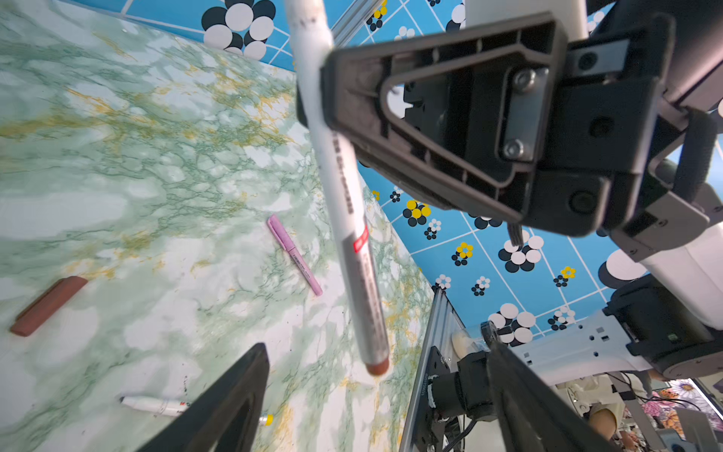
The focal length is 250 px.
Question: If a fog effect that thickens with distance were added to this image, which of the pink pen located at <277, 229> or the white pen located at <312, 41> would stay more clearly visible?
Answer: the white pen

Question: If the only one of the white pen located at <312, 41> and the pink pen located at <277, 229> left unmoved is the one nearest the lens, is the white pen located at <312, 41> left unmoved?
Answer: yes

